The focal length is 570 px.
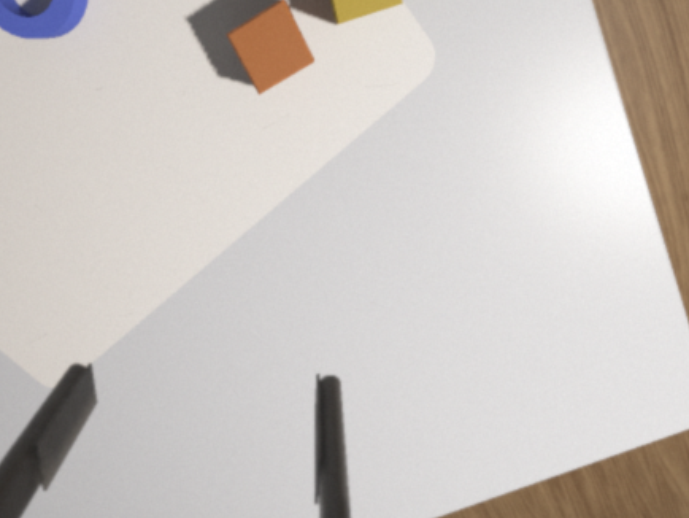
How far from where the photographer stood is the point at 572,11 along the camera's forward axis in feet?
1.03

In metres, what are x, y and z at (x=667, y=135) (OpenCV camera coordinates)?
(0.502, -0.189, 0.969)

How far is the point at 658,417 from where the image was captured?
410 mm

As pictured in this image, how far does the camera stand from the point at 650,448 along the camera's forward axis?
3.937ft

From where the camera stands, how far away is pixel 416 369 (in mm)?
389

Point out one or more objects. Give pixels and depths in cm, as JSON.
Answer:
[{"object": "cube", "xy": [270, 46], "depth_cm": 28.2}]

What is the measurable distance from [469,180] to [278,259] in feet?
0.40

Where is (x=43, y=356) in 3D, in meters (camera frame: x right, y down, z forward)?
(-0.208, 0.067, 0.373)

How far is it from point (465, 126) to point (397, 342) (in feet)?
0.46

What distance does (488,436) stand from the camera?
1.350 feet

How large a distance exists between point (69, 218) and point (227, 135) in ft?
0.37

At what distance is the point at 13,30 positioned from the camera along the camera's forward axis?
0.930 ft

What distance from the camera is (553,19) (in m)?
0.32

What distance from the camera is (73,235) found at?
343 millimetres
